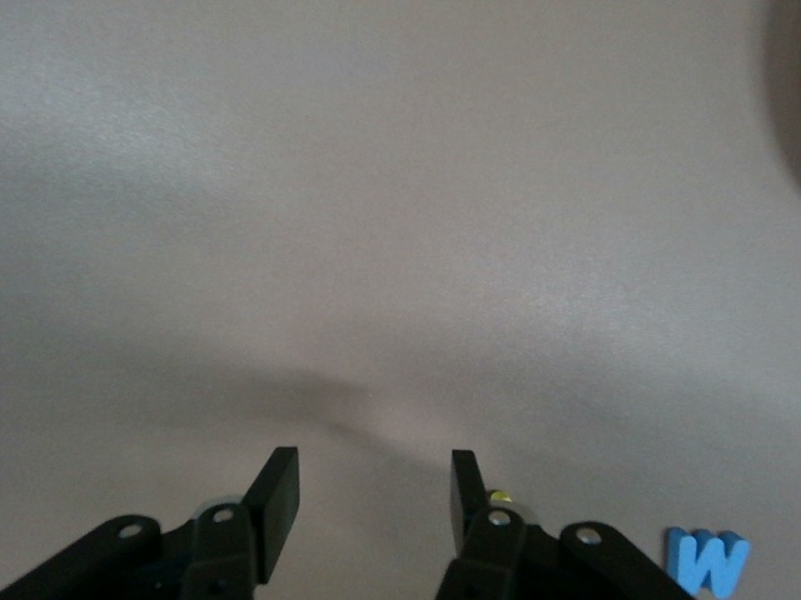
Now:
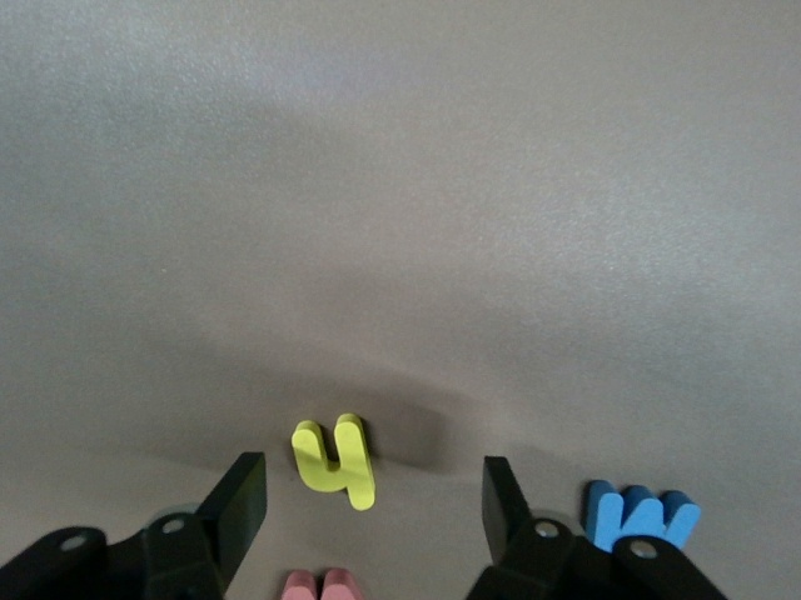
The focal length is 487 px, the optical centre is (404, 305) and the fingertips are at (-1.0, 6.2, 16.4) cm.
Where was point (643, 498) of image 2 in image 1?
[709, 538]
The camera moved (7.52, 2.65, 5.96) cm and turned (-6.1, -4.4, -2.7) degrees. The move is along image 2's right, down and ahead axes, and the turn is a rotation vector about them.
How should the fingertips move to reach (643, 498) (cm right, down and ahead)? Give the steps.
In image 1: (709, 538)
Lens distortion: small
With the camera's turn undone = (709, 538) rotated by (6.1, 4.4, 2.7) degrees = (737, 502)
Disparity in x = 737 − 643 = 94 px
Pixels from centre = 737 − 404 = 333 px
Depth = (focal length × move right − pixels from centre × move ahead) ÷ disparity = (487 × 7.52 − 333 × 5.96) ÷ 94 = (3662.24 − 1984.68) ÷ 94 = 1677.56 ÷ 94 = 17.8 cm
Right of the camera ≈ 8.9 cm
Down from the camera ≈ 7.2 cm
From the fingertips = (right, down, depth) − fingertips = (8.9, 7.2, 17.8) − (-1.0, 6.2, 16.4) = (9.9, 1.0, 1.4) cm
If I closed now, would that point be between the fingertips? no
